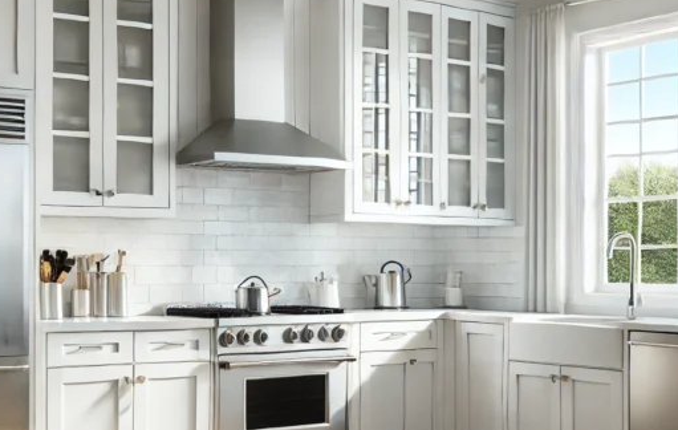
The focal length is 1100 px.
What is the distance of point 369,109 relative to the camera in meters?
6.30

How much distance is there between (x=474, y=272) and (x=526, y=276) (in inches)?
16.9

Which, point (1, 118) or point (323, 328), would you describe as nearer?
point (1, 118)

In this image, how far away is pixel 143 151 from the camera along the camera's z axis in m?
5.74

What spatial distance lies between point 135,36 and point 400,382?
239 cm

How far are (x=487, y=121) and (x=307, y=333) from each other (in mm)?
1840

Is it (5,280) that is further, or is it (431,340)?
(431,340)

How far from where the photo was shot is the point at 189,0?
5.93m

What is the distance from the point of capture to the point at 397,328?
622 cm

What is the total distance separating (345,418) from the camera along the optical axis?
6.00m

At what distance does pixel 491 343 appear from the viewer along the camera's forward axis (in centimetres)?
617

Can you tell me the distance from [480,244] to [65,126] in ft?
9.15

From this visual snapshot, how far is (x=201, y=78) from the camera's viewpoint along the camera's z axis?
5.96m

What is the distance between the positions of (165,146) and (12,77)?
970 mm

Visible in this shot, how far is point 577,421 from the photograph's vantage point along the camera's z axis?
5.70 m

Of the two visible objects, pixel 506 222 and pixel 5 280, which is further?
pixel 506 222

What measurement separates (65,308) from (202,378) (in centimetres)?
81

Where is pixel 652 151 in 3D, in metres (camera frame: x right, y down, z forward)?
(1.79, -0.36, 6.26)

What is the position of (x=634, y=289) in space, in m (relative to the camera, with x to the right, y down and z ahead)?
(1.68, 0.42, 6.21)

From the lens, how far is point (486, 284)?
22.8 ft

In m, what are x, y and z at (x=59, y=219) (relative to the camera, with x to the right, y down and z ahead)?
(-1.45, 0.02, 5.73)
